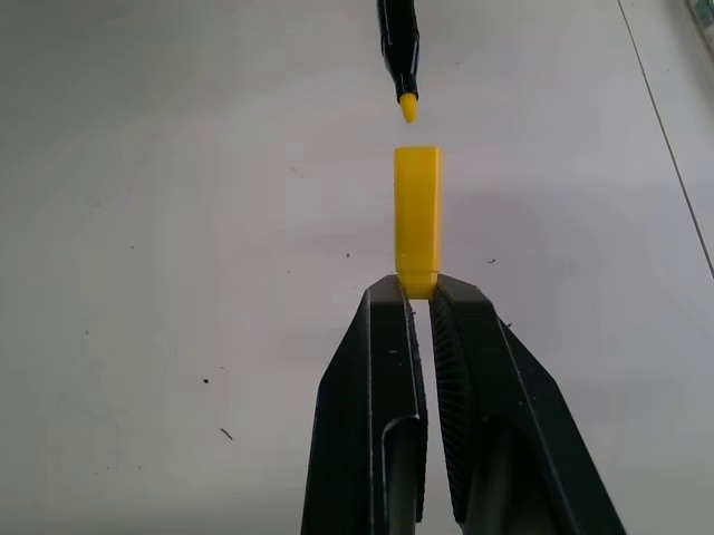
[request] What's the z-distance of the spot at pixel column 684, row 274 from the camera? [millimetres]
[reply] 207 millimetres.
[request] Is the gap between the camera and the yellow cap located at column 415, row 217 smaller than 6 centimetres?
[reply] Nope.
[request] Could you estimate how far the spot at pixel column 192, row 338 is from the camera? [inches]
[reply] 6.6 inches.
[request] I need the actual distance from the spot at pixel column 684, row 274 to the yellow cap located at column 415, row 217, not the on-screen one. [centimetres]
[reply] 18.2 centimetres.
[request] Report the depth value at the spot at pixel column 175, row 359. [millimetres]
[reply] 163 millimetres.
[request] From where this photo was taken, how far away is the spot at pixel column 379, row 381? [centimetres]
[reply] 6.5 centimetres.
